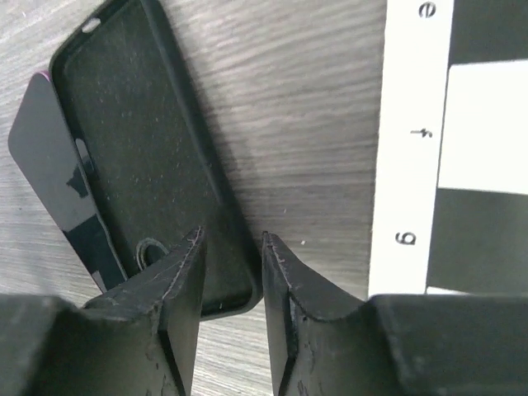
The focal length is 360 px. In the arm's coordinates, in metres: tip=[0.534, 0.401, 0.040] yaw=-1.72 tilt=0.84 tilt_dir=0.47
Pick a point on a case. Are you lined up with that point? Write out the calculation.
Case: pixel (143, 140)
Where the gripper would land if it went straight down: (242, 234)
Offset right in the picture ≈ -0.056 m
Offset up in the picture ≈ 0.038 m
Picture right, in the arm's axes = (cos(yaw), sin(yaw)) = (cos(-1.72), sin(-1.72)) = (-0.149, -0.989)
Picture up, in the arm's axes = (-sin(yaw), cos(yaw)) = (0.989, -0.149)
Move = offset right × picture right + offset up × picture up = -0.056 × (-0.149, -0.989) + 0.038 × (0.989, -0.149) = (0.046, 0.050) m
Target = tip + move = (0.534, 0.401) + (0.046, 0.050) = (0.580, 0.451) m
Length of the move = √(0.046² + 0.050²) = 0.068 m
Lined up (within 0.02 m)? 0.068 ≥ 0.02, so no
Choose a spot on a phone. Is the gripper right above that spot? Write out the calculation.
Phone: pixel (53, 165)
Where the gripper would land if it went straight down: (242, 234)
Offset right in the picture ≈ -0.136 m
Offset up in the picture ≈ 0.020 m
Picture right, in the arm's axes = (cos(yaw), sin(yaw)) = (cos(-1.72), sin(-1.72)) = (-0.149, -0.989)
Picture up, in the arm's axes = (-sin(yaw), cos(yaw)) = (0.989, -0.149)
Move = offset right × picture right + offset up × picture up = -0.136 × (-0.149, -0.989) + 0.020 × (0.989, -0.149) = (0.040, 0.132) m
Target = tip + move = (0.534, 0.401) + (0.040, 0.132) = (0.574, 0.533) m
Length of the move = √(0.040² + 0.132²) = 0.138 m
Lined up (within 0.02 m)? 0.138 ≥ 0.02, so no
